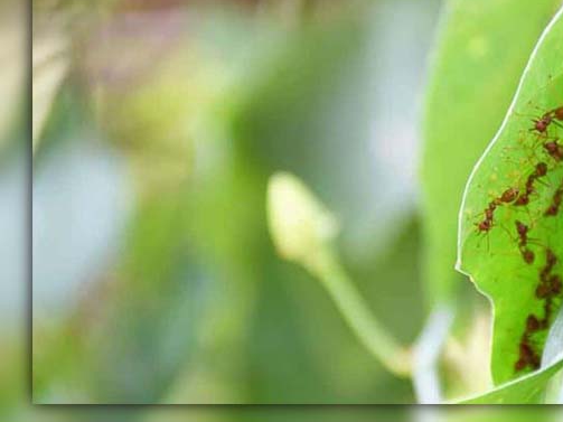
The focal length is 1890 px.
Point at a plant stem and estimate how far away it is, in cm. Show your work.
Pixel: (364, 320)
Opposite edges: (327, 258), (405, 376)
Span in the image = √((405 − 327)² + (376 − 258)²) = 141 px
Physical span ≈ 2.3 cm
Depth = focal length × physical span / span in the image = 1890 × 2.3 / 141 = 30.8 cm
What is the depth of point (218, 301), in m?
0.304
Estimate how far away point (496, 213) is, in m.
0.253
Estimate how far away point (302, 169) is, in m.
0.307
